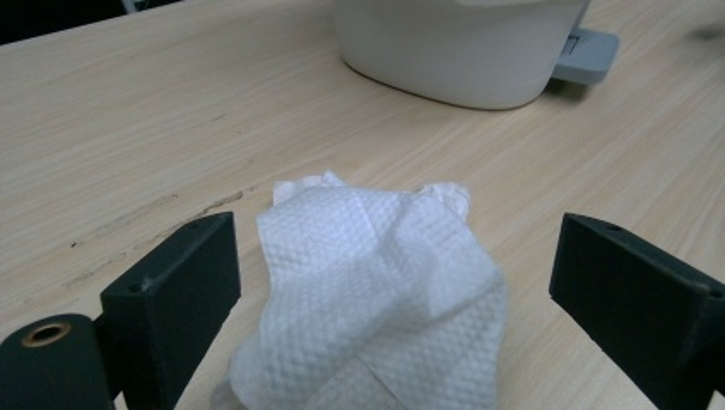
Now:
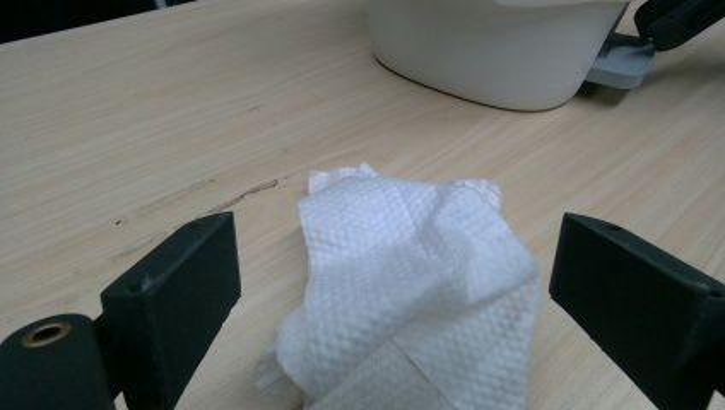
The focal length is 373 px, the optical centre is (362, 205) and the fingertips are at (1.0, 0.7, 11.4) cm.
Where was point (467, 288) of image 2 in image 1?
[429, 302]
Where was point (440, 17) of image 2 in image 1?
[403, 19]
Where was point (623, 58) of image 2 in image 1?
[588, 54]
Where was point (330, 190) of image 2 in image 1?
[291, 203]
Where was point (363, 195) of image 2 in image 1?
[324, 207]
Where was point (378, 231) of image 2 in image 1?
[340, 245]
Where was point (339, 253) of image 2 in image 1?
[300, 270]
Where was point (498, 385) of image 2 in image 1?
[466, 398]
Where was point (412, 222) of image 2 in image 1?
[375, 234]
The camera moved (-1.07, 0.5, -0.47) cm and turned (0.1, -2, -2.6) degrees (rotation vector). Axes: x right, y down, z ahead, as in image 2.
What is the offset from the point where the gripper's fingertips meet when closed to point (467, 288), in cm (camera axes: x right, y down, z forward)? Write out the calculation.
Same point in image 1: (429, 302)
Lens distortion: small
Without the rotation = (429, 302) rotated by (-0.1, 2, 2.6) degrees = (438, 307)
Parallax in x = 438 - 467 = -29 px
Pixels from centre = 438 - 362 = 76 px
Depth = (focal length · move right - pixels from centre · move ahead) / parallax = (373 · (-1.07) - 76 · (-0.47)) / (-29) = (-399.11 - (-35.72)) / (-29) = -363.39 / (-29) = 12.5 cm
Right of the camera = (x - centre x) · depth / focal length = (467 - 362) · 12.5 / 373 = 3.5 cm
Down from the camera = (y - centre y) · depth / focal length = (288 - 205) · 12.5 / 373 = 2.8 cm
Offset = (right, down, depth) - fingertips = (3.5, 2.8, 12.5) - (1.0, 0.7, 11.4) = (2.5, 2.1, 1.1) cm
Between the fingers? no
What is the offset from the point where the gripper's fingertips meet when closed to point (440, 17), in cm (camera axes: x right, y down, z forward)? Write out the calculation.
Same point in image 1: (403, 19)
Lens distortion: small
Without the rotation = (403, 19) rotated by (-0.1, 2, 2.6) degrees = (425, 21)
Parallax in x = 425 - 440 = -15 px
Pixels from centre = 425 - 362 = 63 px
Depth = (focal length · move right - pixels from centre · move ahead) / parallax = (373 · (-1.07) - 63 · (-0.47)) / (-15) = (-399.11 - (-29.61)) / (-15) = -369.5 / (-15) = 24.6 cm
Right of the camera = (x - centre x) · depth / focal length = (440 - 362) · 24.6 / 373 = 5.1 cm
Down from the camera = (y - centre y) · depth / focal length = (17 - 205) · 24.6 / 373 = -12.4 cm
Offset = (right, down, depth) - fingertips = (5.1, -12.4, 24.6) - (1.0, 0.7, 11.4) = (4.1, -13.1, 13.2) cm
Between the fingers? no
